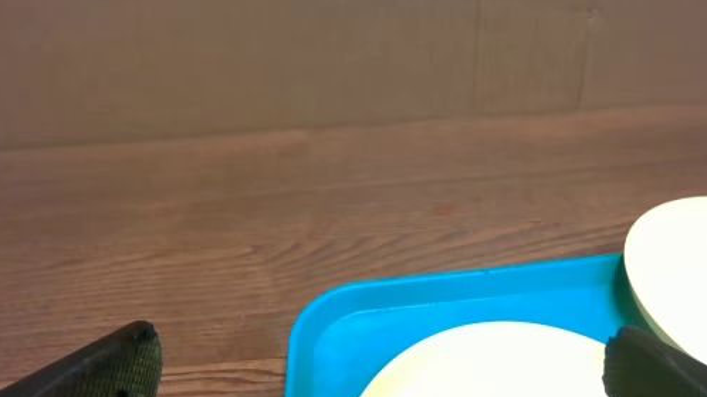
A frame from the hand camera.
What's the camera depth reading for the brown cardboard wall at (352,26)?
Around 568mm
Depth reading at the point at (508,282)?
Around 332mm
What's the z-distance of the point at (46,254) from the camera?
Around 424mm
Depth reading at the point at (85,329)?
Around 341mm
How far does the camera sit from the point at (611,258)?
Around 331mm
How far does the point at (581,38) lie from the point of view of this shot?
Around 570mm
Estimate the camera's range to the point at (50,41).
Around 582mm
